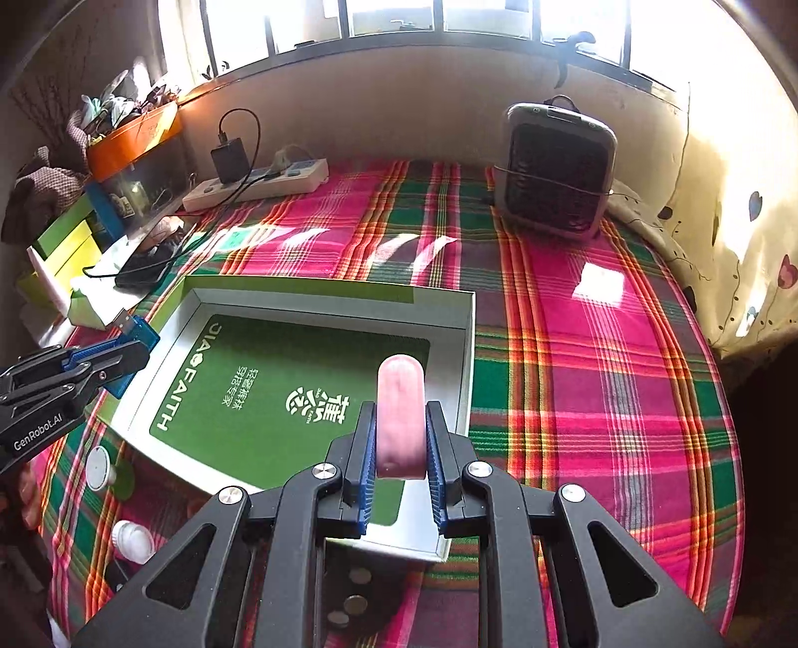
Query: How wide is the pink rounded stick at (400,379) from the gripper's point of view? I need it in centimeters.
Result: ~1.8 cm
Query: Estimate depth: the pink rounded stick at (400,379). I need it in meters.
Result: ~0.118 m
